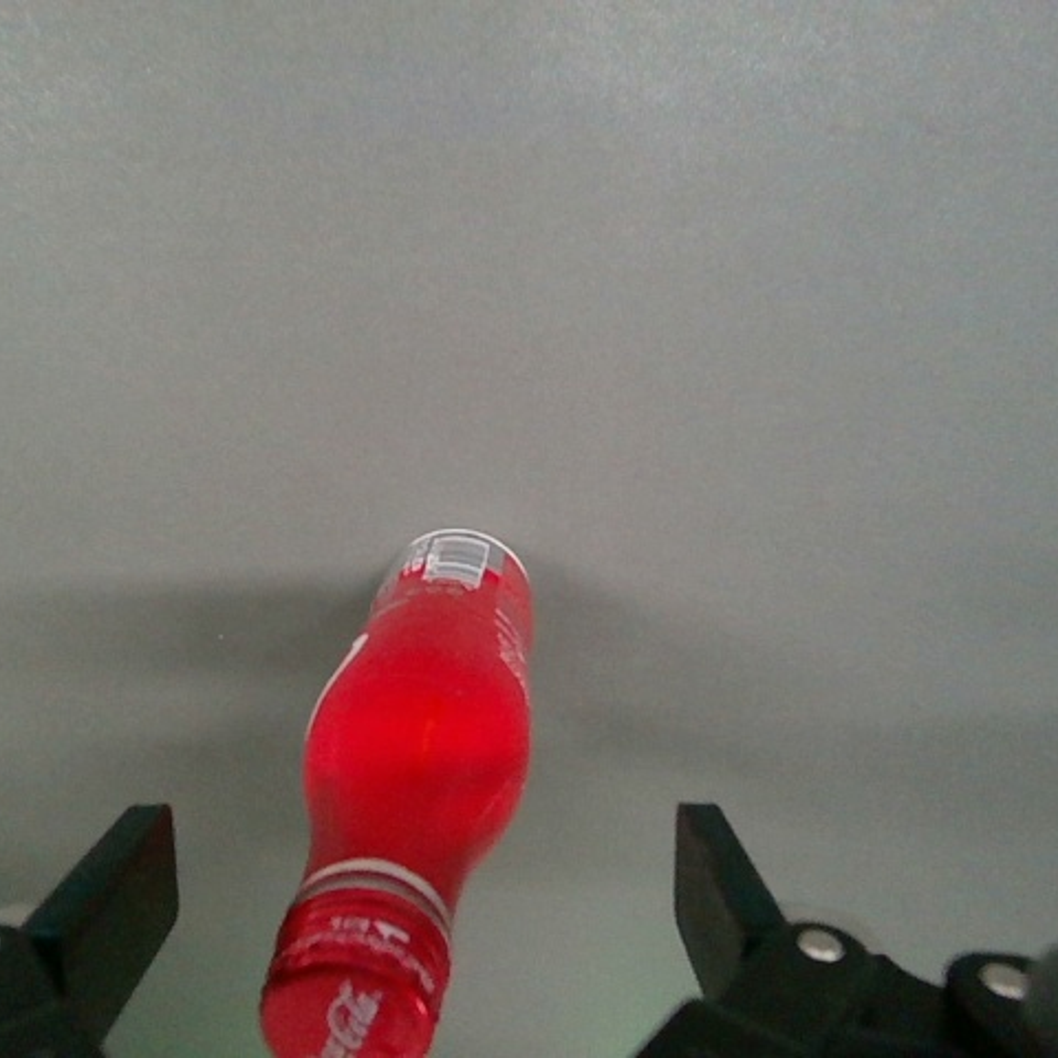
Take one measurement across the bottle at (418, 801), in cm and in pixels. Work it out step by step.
Real size ≈ 3.6 cm
Edge pixels: (305, 782), (509, 817)
Size in pixels = √((509 − 305)² + (817 − 782)²) = 207 px
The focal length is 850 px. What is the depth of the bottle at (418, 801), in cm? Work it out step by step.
Depth = focal length × real size / size in pixels = 850 × 3.6 / 207 = 14.8 cm
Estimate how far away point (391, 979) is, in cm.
10.2
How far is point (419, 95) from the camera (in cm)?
25.5
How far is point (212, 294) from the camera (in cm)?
27.2
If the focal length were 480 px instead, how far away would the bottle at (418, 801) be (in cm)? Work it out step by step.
Depth = focal length × real size / size in pixels = 480 × 3.6 / 207 = 8.3 cm
